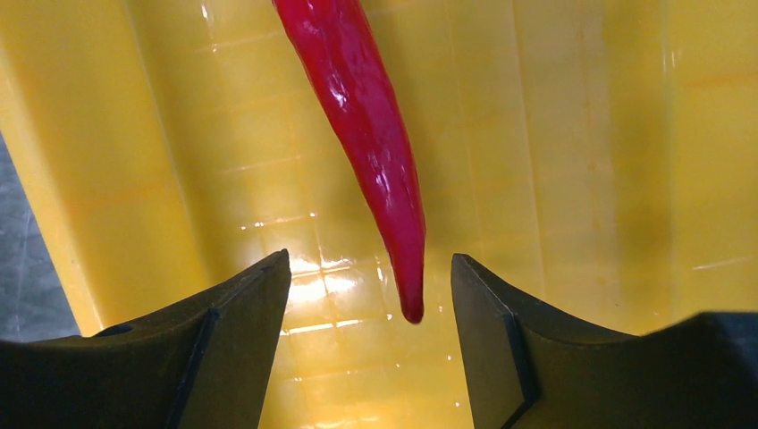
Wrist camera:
Q1. Does the direction the gripper faces take it within 3 cm of the red chili? Return a boolean.
A1. false

Q2. What left-right shift would put the TCP in line with the yellow tray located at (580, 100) in centimeters? Roughly is fine.
A2. right by 9 cm

Q3. What is the depth gap between the gripper fingertips and the red chili, along the approach direction only in centimeters? Roughly is fine.
A3. 6 cm

Q4. How much more forward travel do the fingers need to be level with the yellow tray in centimeters? Roughly is fine.
A4. 6 cm

